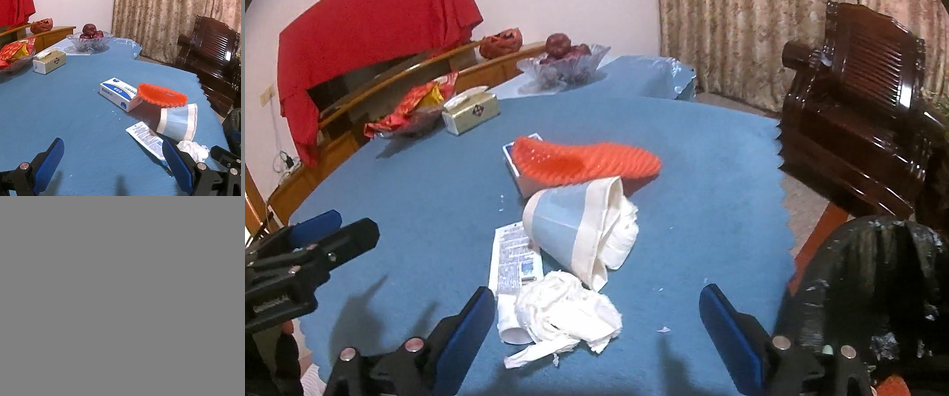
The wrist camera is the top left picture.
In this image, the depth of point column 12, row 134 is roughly 0.207 m.
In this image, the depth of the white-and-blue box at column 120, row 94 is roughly 0.306 m.
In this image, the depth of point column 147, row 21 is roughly 1.976 m.
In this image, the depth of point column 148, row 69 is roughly 0.504 m.
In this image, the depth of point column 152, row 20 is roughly 1.926 m.
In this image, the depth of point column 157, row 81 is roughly 0.438 m.
